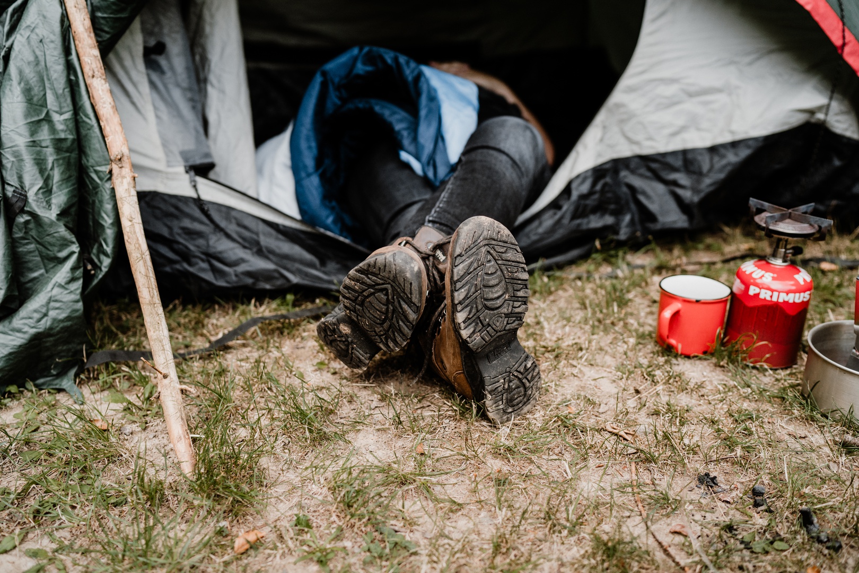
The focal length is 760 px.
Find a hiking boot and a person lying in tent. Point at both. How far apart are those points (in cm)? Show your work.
Hiking boot: at (485, 321), depth ≈ 98.6 cm
Person lying in tent: at (429, 218), depth ≈ 112.7 cm
Difference across the image ≈ 16.3 cm
Depth difference = 112.7 - 98.6 = 14.1 cm
Straight-line distance = √(difference across the image² + depth difference²) = √(16.3² + 14.1²) = 21.6 cm
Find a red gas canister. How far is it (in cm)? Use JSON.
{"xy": [775, 288], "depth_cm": 114.4}
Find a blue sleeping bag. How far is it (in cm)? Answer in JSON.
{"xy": [361, 118], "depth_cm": 147.3}
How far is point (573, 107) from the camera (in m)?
1.934
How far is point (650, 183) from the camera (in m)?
1.559
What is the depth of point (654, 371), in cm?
120.7
